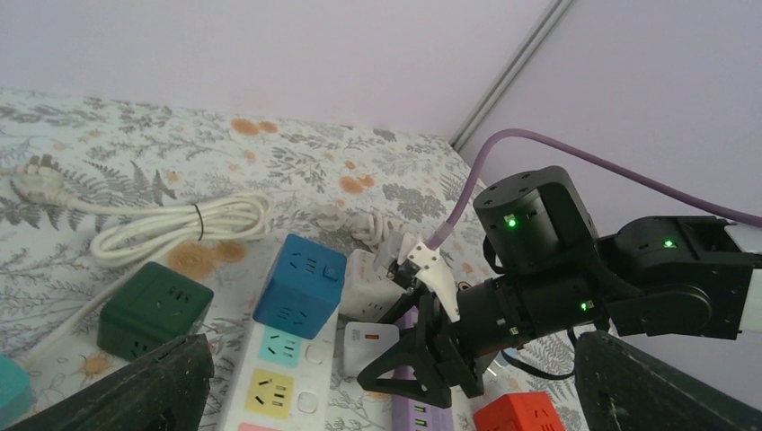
How far from the tips of my gripper is the green cube near x=155, y=312? Round it. Answer: about 25 cm
In the direction the fingers point, how far is the white charger near x=368, y=337 ahead of the jaws? Round it. Answer: about 20 cm
Check: the blue cube near x=300, y=298 lies to the left of the end effector? True or false? Answer: true
Which way is the white charger near x=368, y=337 from the gripper, left or right? Answer: left
